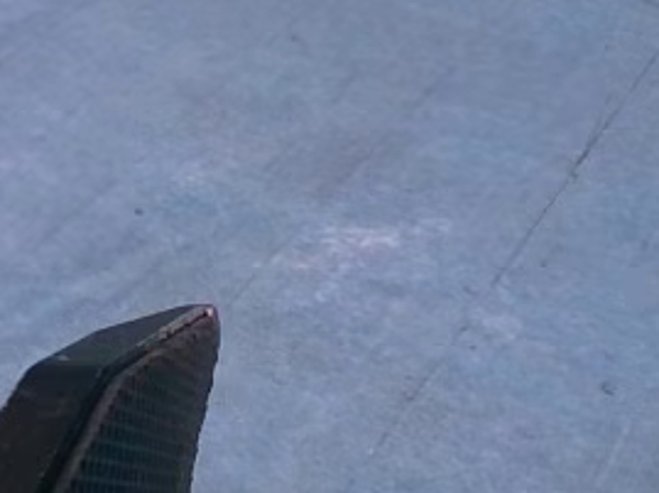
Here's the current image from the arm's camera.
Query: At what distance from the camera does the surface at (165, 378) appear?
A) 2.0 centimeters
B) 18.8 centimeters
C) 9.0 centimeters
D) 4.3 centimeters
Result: C) 9.0 centimeters
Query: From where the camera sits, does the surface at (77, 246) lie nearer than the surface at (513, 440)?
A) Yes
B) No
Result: B) No
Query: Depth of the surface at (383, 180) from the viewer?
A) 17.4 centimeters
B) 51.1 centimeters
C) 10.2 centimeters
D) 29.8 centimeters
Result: A) 17.4 centimeters
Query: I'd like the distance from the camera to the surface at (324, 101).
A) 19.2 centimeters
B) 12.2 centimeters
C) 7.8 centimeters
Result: A) 19.2 centimeters
